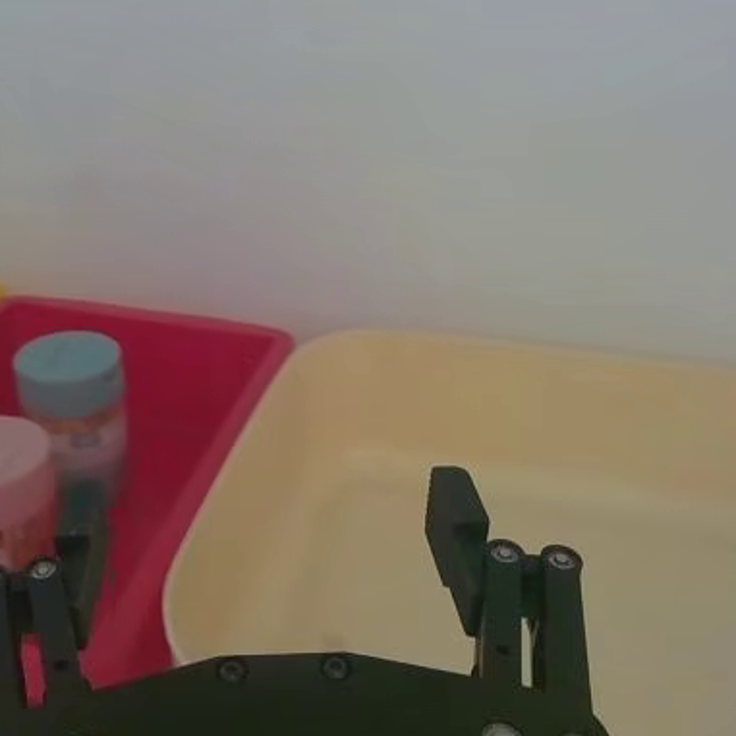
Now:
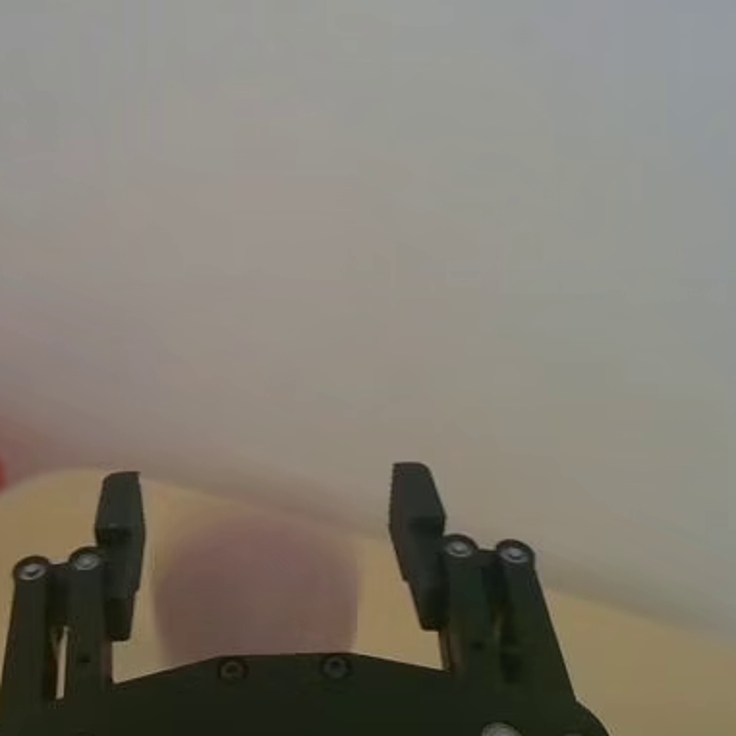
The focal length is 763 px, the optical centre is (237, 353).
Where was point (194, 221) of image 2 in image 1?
[439, 108]
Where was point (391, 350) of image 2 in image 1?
[618, 188]
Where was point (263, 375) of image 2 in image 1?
[503, 238]
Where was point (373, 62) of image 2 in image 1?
out of view
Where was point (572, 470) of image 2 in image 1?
out of view
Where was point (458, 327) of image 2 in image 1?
[678, 154]
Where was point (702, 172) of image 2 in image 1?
out of view
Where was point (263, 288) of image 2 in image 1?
[501, 155]
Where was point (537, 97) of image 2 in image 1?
out of view
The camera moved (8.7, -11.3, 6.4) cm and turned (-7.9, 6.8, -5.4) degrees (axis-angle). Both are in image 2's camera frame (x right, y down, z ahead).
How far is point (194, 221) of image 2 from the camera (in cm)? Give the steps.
In image 1: (439, 108)
Lens distortion: small
With the camera's turn undone = (439, 108) rotated by (7.9, -6.8, 5.4) degrees = (380, 11)
Disparity in y = 11 − 221 = -210 px
Pixels from centre = 11 − 353 = -342 px
Depth = (focal length × move down − pixels from centre × move ahead) ÷ disparity = (763 × (-11.3) − (-342) × 6.4) ÷ (-210) = (-8621.9 − (-2188.8)) ÷ (-210) = -6433.1 ÷ (-210) = 30.6 cm
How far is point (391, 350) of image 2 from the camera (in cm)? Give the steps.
In image 1: (618, 188)
Lens distortion: small
With the camera's turn undone = (618, 188) rotated by (7.9, -6.8, 5.4) degrees = (540, 118)
Disparity in y = 118 − 350 = -232 px
Pixels from centre = 118 − 353 = -235 px
Depth = (focal length × move down − pixels from centre × move ahead) ÷ disparity = (763 × (-11.3) − (-235) × 6.4) ÷ (-232) = (-8621.9 − (-1504)) ÷ (-232) = -7117.9 ÷ (-232) = 30.7 cm
